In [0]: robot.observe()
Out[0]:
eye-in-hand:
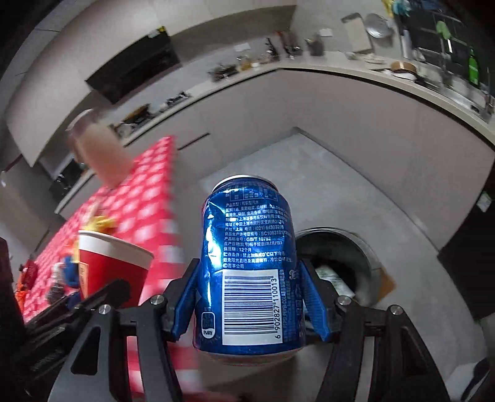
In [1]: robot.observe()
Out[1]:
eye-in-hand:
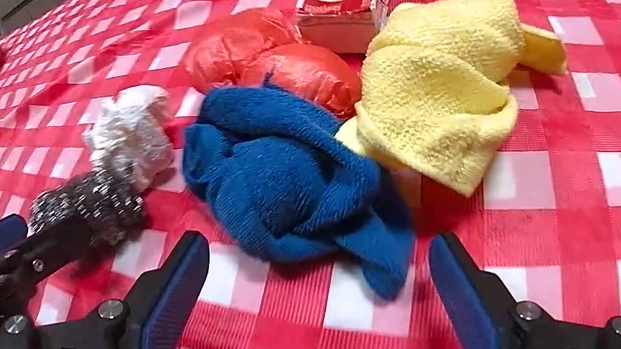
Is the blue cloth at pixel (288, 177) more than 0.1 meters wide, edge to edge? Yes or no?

No

